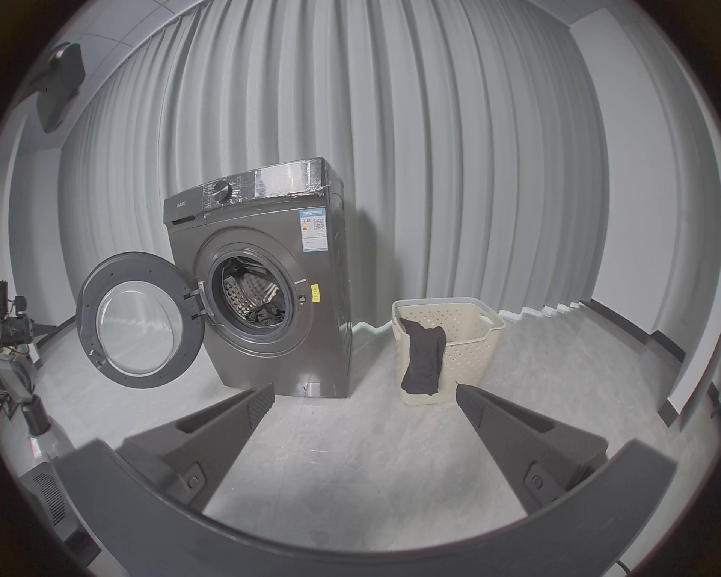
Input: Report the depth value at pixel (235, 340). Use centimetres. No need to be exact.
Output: 65 cm
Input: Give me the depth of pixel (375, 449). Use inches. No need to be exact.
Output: 21 in
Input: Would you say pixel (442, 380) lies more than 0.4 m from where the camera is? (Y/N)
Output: Y
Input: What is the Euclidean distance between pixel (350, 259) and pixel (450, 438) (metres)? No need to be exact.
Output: 0.95 m
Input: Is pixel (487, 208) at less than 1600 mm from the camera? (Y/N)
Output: Y
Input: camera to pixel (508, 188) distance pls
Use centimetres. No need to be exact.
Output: 90 cm
